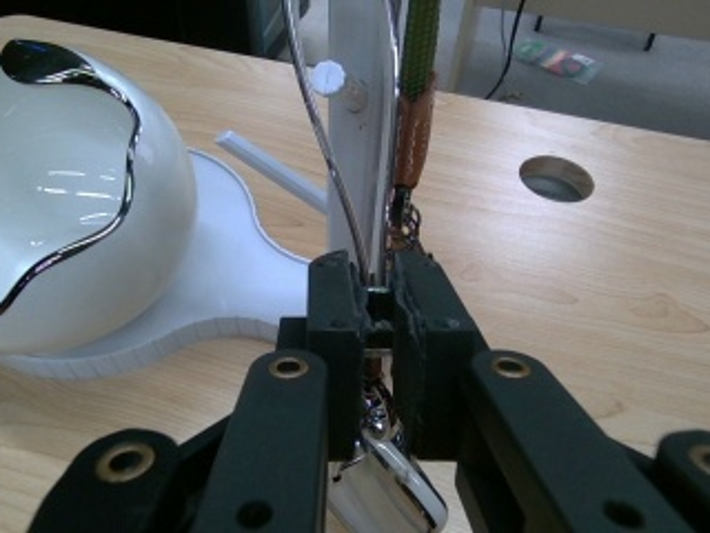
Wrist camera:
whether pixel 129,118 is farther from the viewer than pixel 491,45 no
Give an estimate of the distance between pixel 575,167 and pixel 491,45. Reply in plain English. My estimate is 1730 mm.
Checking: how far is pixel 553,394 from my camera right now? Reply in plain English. The camera is 67 mm from pixel 553,394.
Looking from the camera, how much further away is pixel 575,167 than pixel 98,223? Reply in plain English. Pixel 575,167 is farther by 109 mm.
